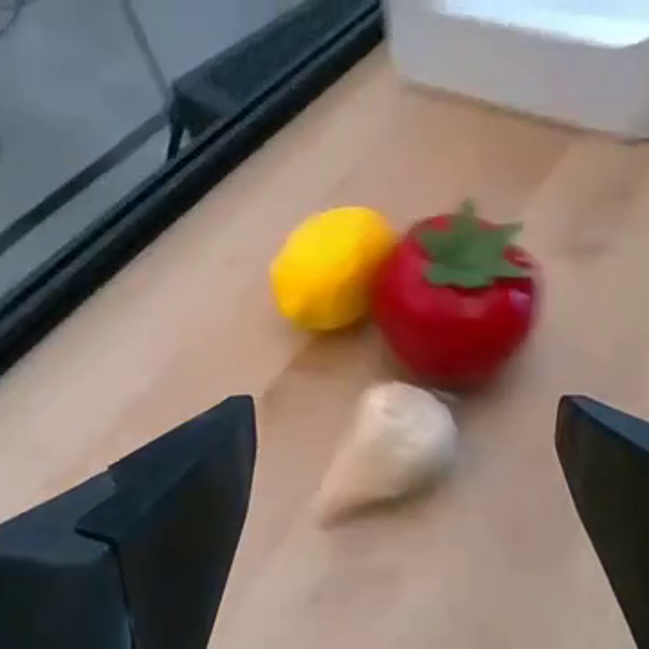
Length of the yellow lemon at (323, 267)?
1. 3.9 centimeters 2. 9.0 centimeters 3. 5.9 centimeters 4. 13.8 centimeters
3
